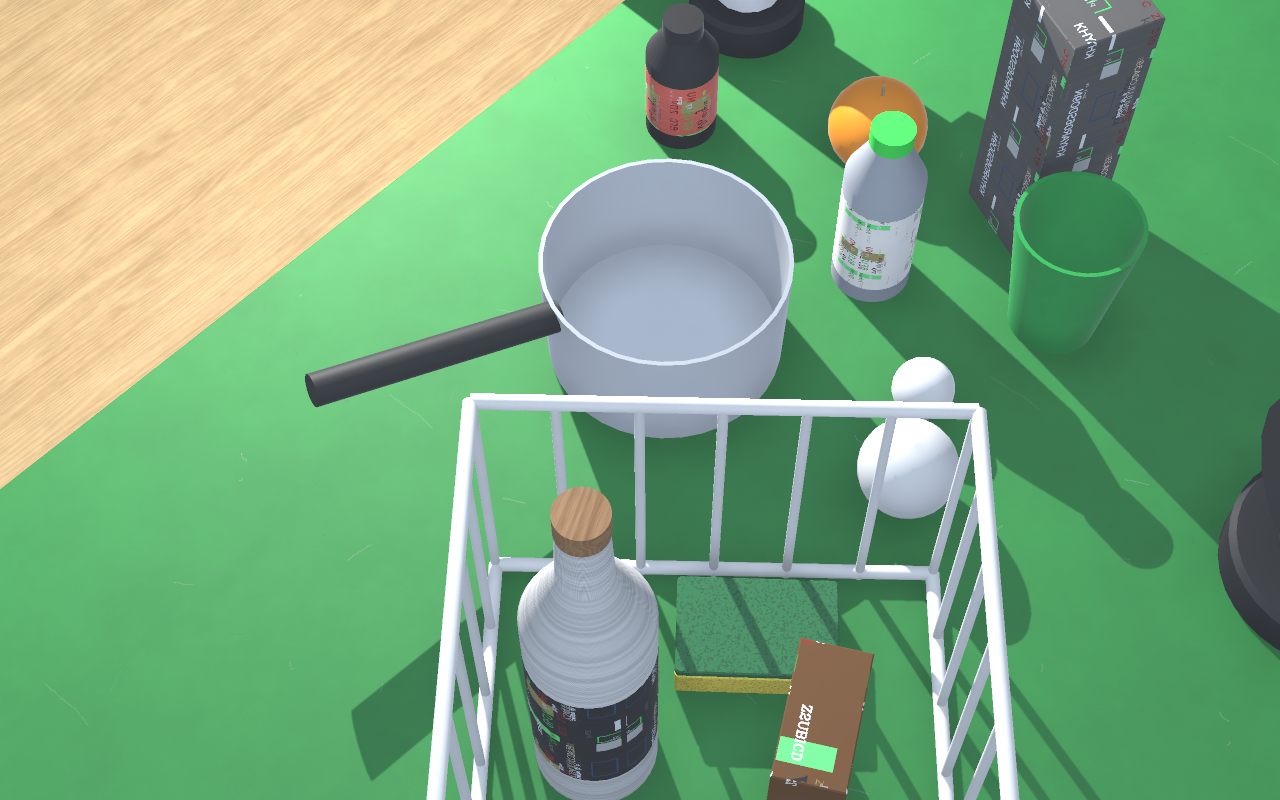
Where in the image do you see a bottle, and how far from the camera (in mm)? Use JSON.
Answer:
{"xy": [681, 79], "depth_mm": 1344}

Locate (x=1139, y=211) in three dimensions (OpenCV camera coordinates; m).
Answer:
(0.331, -0.125, 1.236)

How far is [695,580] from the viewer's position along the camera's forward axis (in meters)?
1.184

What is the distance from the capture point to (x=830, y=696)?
1.004 m

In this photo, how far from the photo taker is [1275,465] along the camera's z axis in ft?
3.710

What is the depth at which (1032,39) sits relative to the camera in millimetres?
1209

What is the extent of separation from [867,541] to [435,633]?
282 mm

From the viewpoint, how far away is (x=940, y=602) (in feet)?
3.933

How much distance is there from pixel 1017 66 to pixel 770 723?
1.519 ft

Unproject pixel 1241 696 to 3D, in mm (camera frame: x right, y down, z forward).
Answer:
(378, 186, 1173)

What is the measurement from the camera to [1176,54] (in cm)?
145.7

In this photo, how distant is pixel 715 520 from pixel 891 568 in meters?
0.134

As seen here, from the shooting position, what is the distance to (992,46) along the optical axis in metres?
1.463

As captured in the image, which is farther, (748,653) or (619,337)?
(619,337)

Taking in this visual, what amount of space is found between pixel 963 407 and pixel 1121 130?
0.328m

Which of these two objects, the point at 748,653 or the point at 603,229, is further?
the point at 603,229

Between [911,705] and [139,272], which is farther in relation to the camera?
[139,272]

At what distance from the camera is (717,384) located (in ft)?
4.026
